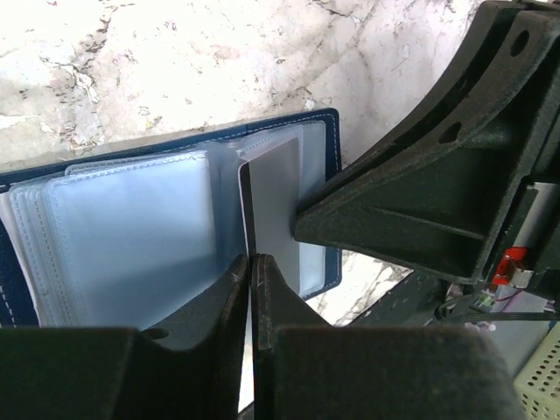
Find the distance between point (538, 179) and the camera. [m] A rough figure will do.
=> Approx. 0.13 metres
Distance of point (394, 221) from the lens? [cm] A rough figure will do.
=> Approx. 16 centimetres
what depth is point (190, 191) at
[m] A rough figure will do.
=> Approx. 0.14 metres
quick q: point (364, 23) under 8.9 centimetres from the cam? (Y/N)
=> N
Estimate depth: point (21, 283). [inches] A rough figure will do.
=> Approx. 5 inches
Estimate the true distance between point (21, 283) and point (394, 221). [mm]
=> Approx. 142 millimetres
